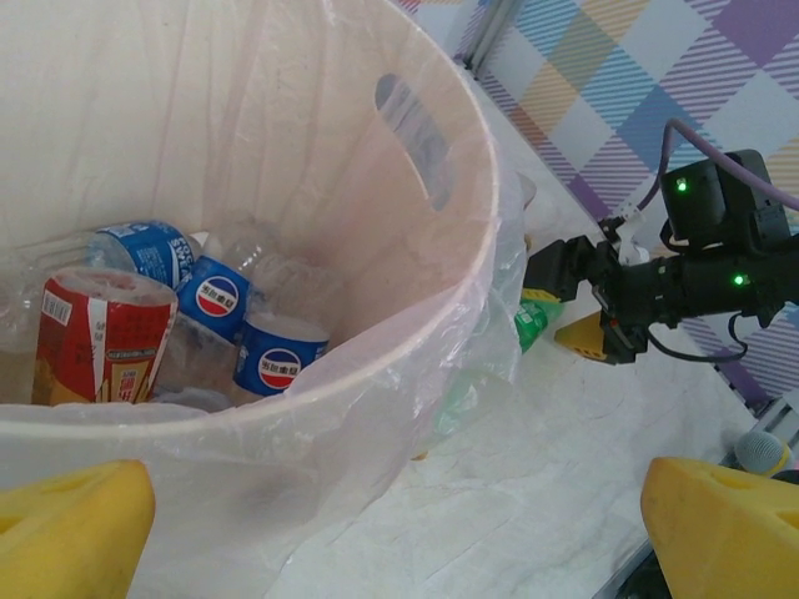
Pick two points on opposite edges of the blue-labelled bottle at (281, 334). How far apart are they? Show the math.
Real span ~ 5.7 cm
Opposite edges: (243, 326), (327, 344)
Span in the image = sqrt((327 - 243)**2 + (344 - 326)**2) = 86 px
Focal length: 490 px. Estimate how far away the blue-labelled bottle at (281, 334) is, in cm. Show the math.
Depth = focal length * real span / span in the image = 490 * 5.7 / 86 = 32.5 cm
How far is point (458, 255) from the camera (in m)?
0.186
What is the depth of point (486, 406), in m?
0.207
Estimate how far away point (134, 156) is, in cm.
33.1
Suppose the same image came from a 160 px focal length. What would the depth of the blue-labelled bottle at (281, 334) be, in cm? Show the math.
Depth = focal length * real span / span in the image = 160 * 5.7 / 86 = 10.6 cm
